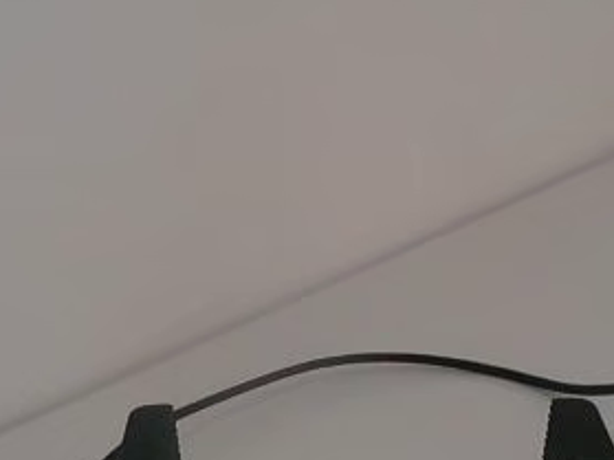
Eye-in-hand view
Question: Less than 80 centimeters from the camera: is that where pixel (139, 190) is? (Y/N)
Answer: Y

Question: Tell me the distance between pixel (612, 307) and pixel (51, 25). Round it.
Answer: About 31 centimeters

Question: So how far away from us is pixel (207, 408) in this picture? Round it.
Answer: About 44 centimeters

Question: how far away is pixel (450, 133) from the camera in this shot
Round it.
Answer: About 54 centimeters

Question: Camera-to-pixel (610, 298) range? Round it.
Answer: About 44 centimeters

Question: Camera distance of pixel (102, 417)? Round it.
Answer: About 46 centimeters

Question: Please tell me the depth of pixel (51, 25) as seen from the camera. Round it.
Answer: About 43 centimeters

